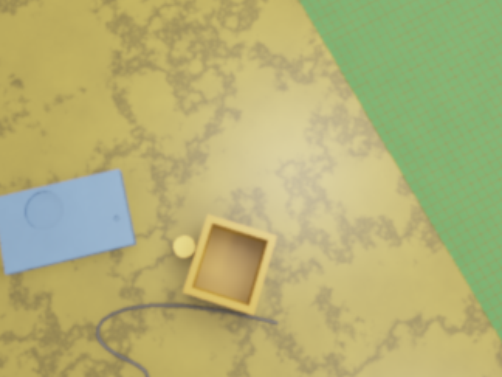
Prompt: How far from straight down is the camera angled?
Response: About 10 deg.

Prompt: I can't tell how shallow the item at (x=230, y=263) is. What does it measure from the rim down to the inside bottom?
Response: About 57 mm.

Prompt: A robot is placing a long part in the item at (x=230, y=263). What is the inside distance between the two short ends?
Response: About 67 mm.

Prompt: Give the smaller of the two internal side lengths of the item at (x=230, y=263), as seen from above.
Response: About 60 mm.

